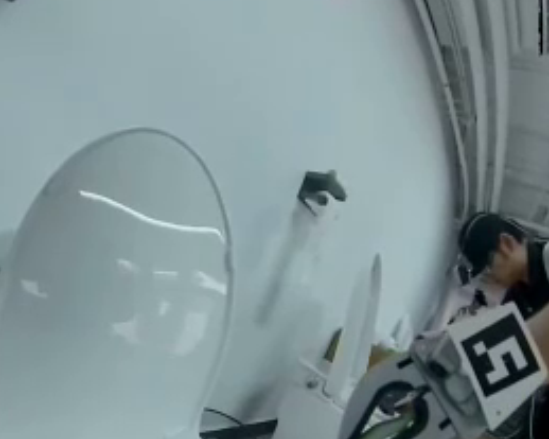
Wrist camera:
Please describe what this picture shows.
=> The picture shows a glossy white raised lid before a pale wall with a small dark fixture on it, while a person in a black cap and a device bearing a black-and-white square marker appear at the right.
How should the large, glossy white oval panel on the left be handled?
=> It should be moved slowly by its edge and not allowed to slam or be scratched.
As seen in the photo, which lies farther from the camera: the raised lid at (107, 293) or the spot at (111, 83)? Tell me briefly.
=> the spot at (111, 83)
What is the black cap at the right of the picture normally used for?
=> Covering and shading the head
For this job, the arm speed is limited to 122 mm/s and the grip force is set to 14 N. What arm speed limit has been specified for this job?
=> 122 mm/s
